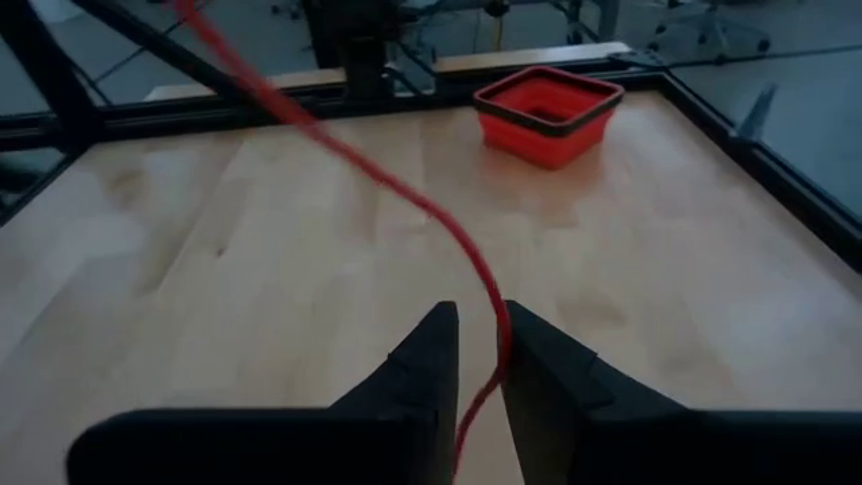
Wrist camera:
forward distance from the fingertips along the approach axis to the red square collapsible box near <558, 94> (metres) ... 0.423
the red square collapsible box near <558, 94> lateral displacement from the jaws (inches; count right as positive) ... +5.0
